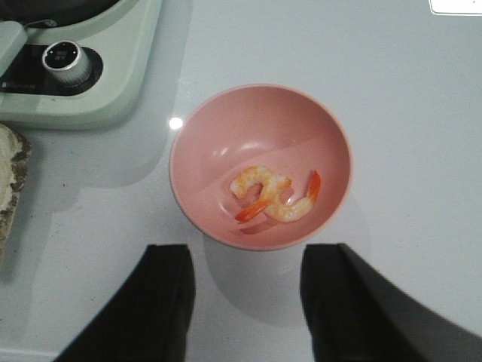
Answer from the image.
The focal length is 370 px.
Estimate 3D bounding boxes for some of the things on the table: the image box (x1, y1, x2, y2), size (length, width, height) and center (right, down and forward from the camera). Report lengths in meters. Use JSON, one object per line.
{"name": "pink bowl", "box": [169, 84, 352, 250], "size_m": [0.129, 0.129, 0.057], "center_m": [0.015, -0.005, 0.299]}

